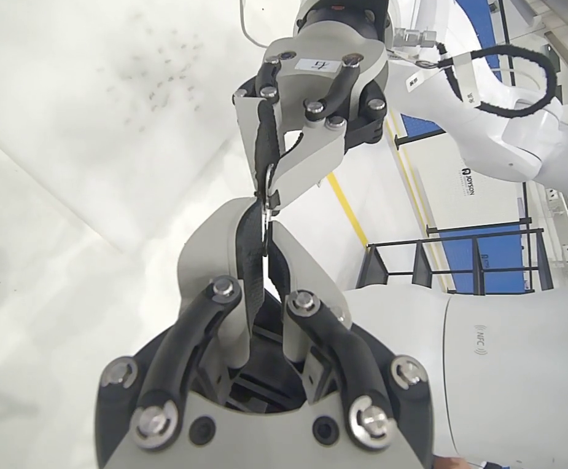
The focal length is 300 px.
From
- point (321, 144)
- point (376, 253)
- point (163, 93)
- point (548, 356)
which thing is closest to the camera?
point (321, 144)

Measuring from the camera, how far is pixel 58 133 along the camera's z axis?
7.14 inches

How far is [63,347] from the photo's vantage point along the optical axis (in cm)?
17.9

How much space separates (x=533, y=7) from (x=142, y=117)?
6.478 metres

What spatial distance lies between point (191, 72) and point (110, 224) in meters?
0.171

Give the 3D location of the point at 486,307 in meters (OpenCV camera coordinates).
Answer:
(0.265, 0.096, 0.388)

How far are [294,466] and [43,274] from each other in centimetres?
19.2

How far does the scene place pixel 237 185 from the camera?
327 mm

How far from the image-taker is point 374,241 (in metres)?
3.108

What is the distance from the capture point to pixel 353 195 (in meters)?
2.726

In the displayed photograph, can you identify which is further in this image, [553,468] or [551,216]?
[551,216]

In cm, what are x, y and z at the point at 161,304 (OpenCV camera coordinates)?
(-10.2, 5.9, 24.1)

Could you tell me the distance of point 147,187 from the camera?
0.235 m

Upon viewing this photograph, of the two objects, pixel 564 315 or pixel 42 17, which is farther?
pixel 564 315

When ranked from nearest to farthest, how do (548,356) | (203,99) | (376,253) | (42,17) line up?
(42,17), (203,99), (548,356), (376,253)

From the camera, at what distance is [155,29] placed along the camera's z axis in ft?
0.807

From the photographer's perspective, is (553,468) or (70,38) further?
(553,468)

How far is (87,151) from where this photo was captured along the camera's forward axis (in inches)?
7.75

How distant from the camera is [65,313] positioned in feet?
0.593

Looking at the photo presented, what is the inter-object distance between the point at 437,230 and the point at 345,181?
2784 mm

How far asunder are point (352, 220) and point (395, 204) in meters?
1.478

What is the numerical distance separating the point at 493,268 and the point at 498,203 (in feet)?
2.908

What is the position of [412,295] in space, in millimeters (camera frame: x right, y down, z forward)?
(187, 89, 432)
